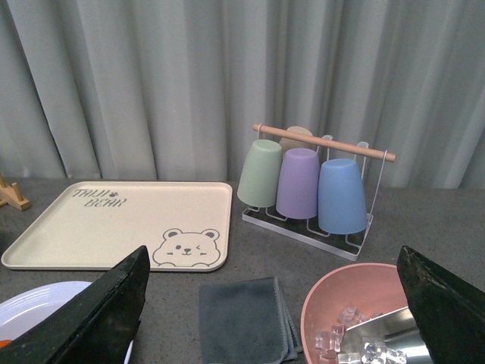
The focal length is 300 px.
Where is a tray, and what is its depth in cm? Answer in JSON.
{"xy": [98, 221], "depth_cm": 60.4}
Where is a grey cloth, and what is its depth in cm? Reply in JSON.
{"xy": [246, 327], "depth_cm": 39.5}
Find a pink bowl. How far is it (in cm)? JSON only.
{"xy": [366, 286], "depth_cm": 38.0}
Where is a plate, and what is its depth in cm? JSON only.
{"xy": [26, 310], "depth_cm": 39.7}
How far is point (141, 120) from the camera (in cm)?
67.3
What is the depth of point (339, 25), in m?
0.603
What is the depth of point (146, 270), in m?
0.099
